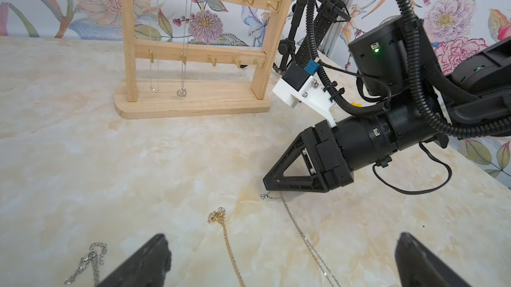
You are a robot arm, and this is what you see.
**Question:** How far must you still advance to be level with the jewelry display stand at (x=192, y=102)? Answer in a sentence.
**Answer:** Moving straight along its axis, the tool tip reaches the level of the jewelry display stand at (x=192, y=102) after 28.5 cm.

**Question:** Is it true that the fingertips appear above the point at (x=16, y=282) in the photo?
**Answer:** Yes.

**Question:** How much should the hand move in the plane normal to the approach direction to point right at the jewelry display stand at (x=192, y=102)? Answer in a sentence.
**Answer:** The alignment correction needed for the jewelry display stand at (x=192, y=102) in the gripper's frame is 14.9 cm to the left and 6.5 cm down.

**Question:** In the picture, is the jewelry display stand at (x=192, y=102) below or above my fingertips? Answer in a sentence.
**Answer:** The jewelry display stand at (x=192, y=102) appears above the fingertips in the picture.

